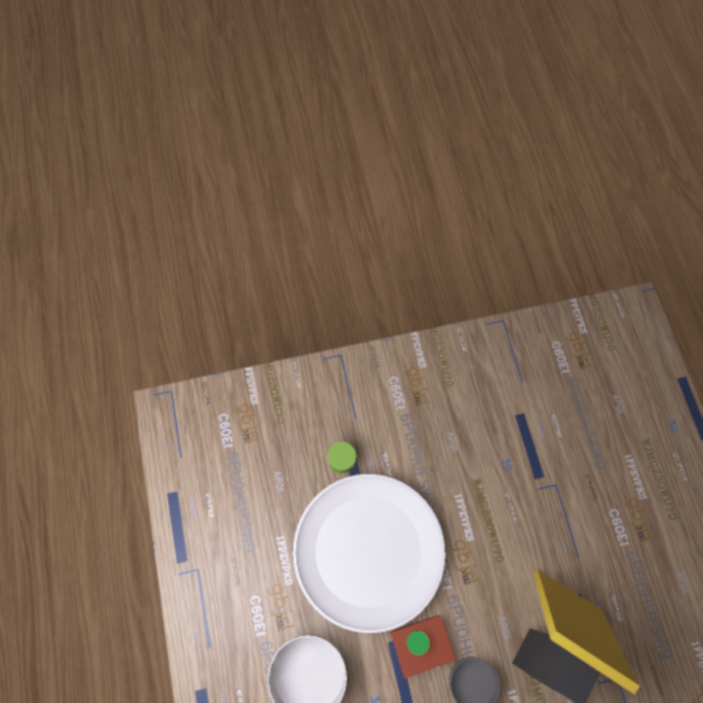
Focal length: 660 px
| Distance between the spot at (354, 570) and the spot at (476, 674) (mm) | 255 millimetres |
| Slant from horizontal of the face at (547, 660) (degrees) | 90 degrees |
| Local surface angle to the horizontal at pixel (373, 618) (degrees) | 37 degrees |
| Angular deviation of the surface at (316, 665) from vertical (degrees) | 90 degrees |
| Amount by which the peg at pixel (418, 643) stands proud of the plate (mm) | 12 millimetres |
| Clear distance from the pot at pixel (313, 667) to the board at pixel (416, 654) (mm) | 86 millimetres |
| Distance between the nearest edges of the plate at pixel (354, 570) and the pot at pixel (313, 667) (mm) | 26 millimetres |
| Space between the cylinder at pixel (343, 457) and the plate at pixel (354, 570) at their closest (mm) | 12 millimetres |
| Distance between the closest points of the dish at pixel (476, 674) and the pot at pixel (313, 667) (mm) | 167 millimetres |
